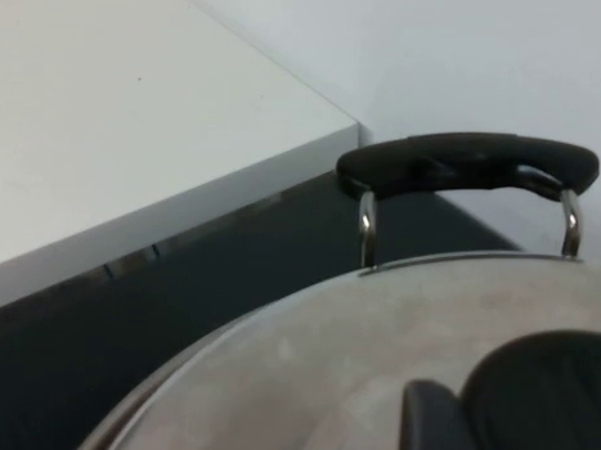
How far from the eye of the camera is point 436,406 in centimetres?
10.4

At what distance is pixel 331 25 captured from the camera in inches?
22.47

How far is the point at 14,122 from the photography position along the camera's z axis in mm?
605

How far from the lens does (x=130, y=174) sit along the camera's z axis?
0.543 metres

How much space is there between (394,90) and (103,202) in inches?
8.31

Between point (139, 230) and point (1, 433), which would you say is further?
point (139, 230)

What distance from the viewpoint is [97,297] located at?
0.460 meters

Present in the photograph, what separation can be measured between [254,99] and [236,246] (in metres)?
0.169

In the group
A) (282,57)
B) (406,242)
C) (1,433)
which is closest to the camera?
(1,433)

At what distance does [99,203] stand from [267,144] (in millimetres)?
129

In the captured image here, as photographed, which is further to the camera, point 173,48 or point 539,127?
point 173,48

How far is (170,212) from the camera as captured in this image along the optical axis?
526mm

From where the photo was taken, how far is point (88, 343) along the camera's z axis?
42.8 cm

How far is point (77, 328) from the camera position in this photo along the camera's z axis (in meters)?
0.437

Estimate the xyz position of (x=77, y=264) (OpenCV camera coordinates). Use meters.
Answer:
(-0.145, 0.026, 0.502)

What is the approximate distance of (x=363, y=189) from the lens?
0.281m

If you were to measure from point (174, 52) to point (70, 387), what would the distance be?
0.373 m

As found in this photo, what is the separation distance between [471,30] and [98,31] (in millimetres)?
407

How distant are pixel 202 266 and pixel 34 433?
0.474ft

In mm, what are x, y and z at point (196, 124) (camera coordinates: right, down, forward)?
(-79, -77, 593)

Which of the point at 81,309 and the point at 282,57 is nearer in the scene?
the point at 81,309

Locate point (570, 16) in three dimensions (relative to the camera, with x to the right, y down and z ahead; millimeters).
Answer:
(131, -102, 389)

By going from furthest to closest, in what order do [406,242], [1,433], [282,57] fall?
[282,57] > [406,242] > [1,433]
